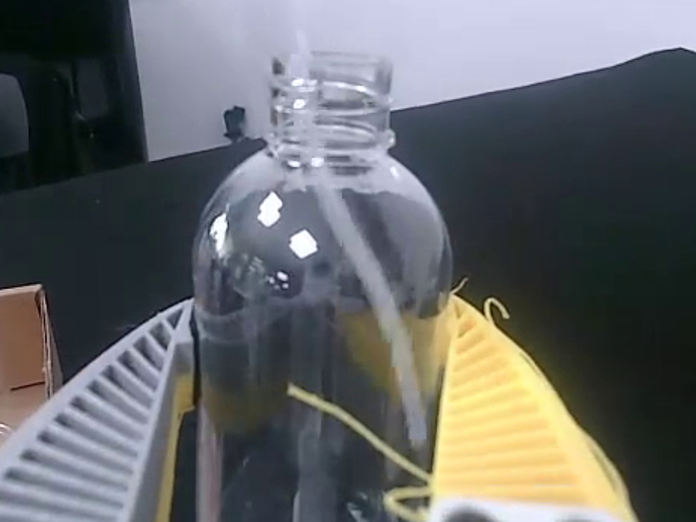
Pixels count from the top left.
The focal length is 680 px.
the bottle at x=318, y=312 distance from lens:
10.2 cm
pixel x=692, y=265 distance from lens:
42.3 cm
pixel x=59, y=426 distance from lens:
9.5 cm
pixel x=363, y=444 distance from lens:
11.0 cm
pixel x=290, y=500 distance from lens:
11.4 cm
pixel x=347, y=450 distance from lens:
11.0 cm
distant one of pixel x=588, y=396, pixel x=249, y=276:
Pixel x=588, y=396
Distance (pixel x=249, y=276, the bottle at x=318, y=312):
1.2 cm
